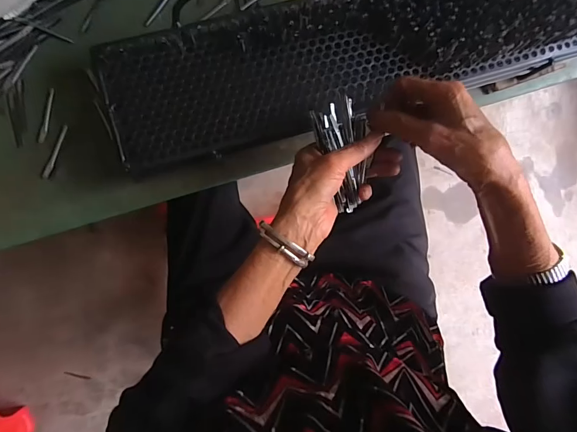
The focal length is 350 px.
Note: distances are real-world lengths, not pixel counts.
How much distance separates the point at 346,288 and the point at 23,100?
1.523 feet

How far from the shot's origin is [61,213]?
0.431m

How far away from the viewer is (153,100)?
38.4 cm

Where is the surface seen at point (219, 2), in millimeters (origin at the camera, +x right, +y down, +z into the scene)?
(-90, -281, 448)

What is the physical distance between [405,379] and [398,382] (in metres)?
0.011

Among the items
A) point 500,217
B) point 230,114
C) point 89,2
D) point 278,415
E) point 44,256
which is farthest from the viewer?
point 44,256

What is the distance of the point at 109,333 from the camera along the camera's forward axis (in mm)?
1042

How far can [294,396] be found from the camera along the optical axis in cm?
29.9

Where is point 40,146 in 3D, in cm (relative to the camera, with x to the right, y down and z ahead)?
(-30.5, -8.6, 43.4)

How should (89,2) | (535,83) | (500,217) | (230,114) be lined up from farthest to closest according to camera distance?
(535,83), (89,2), (230,114), (500,217)

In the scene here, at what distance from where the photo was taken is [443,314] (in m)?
1.135

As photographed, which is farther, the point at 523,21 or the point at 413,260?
the point at 413,260

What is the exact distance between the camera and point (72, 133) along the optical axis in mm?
437

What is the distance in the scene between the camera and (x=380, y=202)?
52.5 cm

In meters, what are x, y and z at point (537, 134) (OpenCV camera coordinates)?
(0.847, -0.277, 1.156)

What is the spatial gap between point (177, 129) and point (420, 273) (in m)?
0.391

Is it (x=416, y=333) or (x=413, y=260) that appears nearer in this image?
(x=416, y=333)

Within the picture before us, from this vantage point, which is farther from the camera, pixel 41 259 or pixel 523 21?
pixel 41 259

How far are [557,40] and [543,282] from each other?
301 mm

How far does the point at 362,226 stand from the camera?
1.705 ft

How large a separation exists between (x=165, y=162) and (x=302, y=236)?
0.596ft

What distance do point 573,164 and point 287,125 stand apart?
1.256 m

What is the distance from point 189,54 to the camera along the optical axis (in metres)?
0.387
